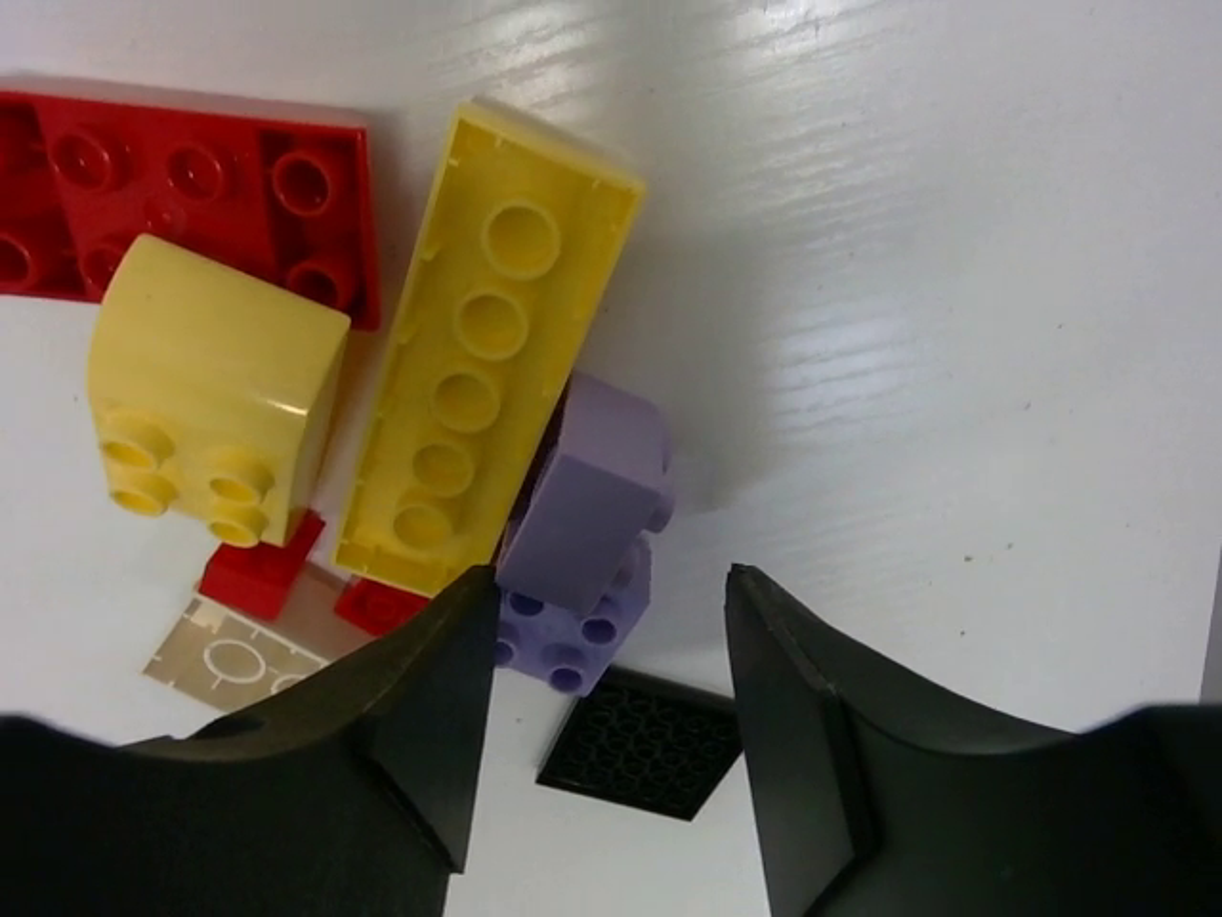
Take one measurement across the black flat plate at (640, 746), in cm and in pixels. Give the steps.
Actual size ≈ 4.8 cm
Edge pixels: (564, 722), (730, 767)
Size in the image = √((730 − 564)² + (767 − 722)²) = 172 px
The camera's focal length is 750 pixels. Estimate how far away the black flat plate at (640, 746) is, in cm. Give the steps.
Depth = focal length × actual size ÷ size in the image = 750 × 4.8 ÷ 172 = 20.9 cm
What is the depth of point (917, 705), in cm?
7.7
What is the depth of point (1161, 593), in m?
0.17
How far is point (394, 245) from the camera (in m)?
0.14
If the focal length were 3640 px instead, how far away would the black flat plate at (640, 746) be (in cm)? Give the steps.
Depth = focal length × actual size ÷ size in the image = 3640 × 4.8 ÷ 172 = 101.6 cm
